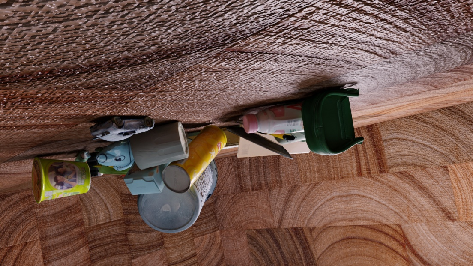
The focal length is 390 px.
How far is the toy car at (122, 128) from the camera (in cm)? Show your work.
Opposite edges: (93, 139), (150, 117)
Physical span across the view ≈ 10.4 cm
Span in pixels = √((150 − 93)² + (139 − 117)²) = 61 px
Distance = focal length × physical span ÷ span in pixels = 390 × 10.4 ÷ 61 = 66.5 cm
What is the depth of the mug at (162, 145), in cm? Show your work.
Opposite edges: (131, 152), (186, 138)
Physical span across the view ≈ 12.0 cm
Span in pixels = √((186 − 131)² + (152 − 138)²) = 57 px
Distance = focal length × physical span ÷ span in pixels = 390 × 12.0 ÷ 57 = 82.1 cm
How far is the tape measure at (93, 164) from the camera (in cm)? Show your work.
Opposite edges: (89, 153), (97, 176)
Physical span across the view ≈ 7.0 cm
Span in pixels = √((97 − 89)² + (176 − 153)²) = 24 px
Distance = focal length × physical span ÷ span in pixels = 390 × 7.0 ÷ 24 = 113.8 cm
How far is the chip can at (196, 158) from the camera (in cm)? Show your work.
Opposite edges: (223, 130), (167, 187)
Physical span across the view ≈ 18.5 cm
Span in pixels = √((223 − 167)² + (187 − 130)²) = 80 px
Distance = focal length × physical span ÷ span in pixels = 390 × 18.5 ÷ 80 = 90.2 cm
